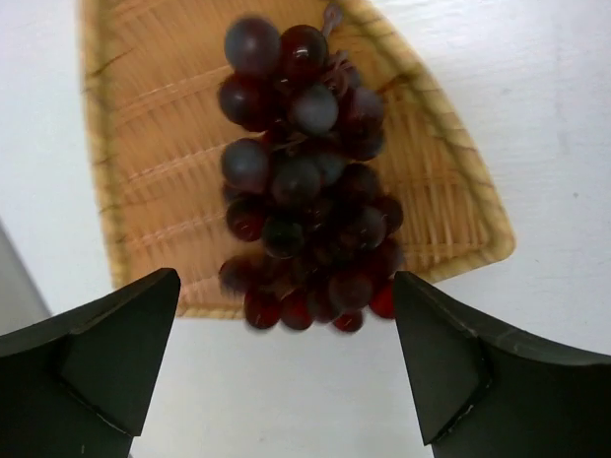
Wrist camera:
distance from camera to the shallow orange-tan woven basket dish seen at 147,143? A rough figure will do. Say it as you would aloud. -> Twenty-two centimetres.
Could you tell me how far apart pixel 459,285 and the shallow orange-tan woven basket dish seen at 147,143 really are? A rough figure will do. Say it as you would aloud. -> Twenty-one centimetres.
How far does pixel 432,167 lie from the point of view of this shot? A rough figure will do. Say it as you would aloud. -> Twenty centimetres.
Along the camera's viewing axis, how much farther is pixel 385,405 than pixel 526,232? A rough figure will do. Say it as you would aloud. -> Eight centimetres.
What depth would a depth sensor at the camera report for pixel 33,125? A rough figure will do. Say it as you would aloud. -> Twenty-five centimetres.
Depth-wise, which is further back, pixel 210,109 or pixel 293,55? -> Pixel 210,109.
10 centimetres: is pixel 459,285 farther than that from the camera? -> Yep.
